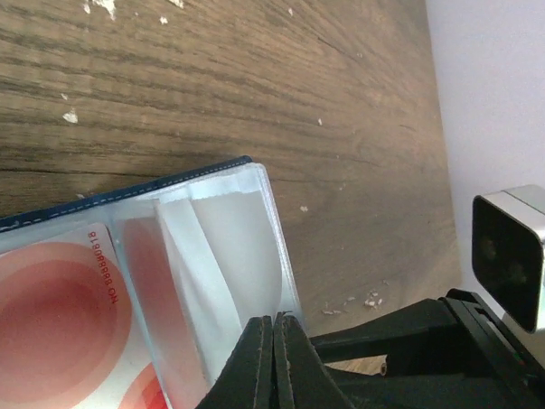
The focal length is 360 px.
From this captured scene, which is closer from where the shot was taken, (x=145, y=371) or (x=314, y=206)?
(x=145, y=371)

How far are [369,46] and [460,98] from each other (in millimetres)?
360

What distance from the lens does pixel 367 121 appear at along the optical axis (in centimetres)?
36.4

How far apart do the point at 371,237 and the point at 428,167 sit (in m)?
0.247

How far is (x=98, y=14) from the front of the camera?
0.148 metres

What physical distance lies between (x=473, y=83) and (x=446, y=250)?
0.319 metres

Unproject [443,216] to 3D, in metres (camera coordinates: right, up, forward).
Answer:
(0.273, -0.019, 0.564)

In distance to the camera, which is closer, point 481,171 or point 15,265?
point 15,265

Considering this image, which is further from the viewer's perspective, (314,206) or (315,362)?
(314,206)

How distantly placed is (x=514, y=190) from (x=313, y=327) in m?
0.156

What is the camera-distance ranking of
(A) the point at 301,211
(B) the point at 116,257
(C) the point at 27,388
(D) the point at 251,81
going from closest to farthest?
(C) the point at 27,388, (B) the point at 116,257, (D) the point at 251,81, (A) the point at 301,211

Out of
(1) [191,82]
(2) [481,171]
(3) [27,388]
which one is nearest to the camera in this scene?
(3) [27,388]

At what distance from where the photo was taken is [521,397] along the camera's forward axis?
0.121m

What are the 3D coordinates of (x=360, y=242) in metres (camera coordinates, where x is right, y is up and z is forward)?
(0.079, -0.034, 0.319)

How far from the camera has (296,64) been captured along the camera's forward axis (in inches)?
10.59

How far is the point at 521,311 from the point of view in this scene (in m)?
0.125

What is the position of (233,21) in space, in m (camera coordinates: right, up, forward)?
(-0.024, 0.112, 0.217)

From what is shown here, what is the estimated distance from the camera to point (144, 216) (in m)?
0.135

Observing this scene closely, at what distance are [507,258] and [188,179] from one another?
0.140 meters

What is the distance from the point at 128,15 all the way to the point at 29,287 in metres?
0.123

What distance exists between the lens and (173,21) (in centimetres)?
18.0

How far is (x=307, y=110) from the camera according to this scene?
0.896 feet

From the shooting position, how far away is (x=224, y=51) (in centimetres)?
20.7
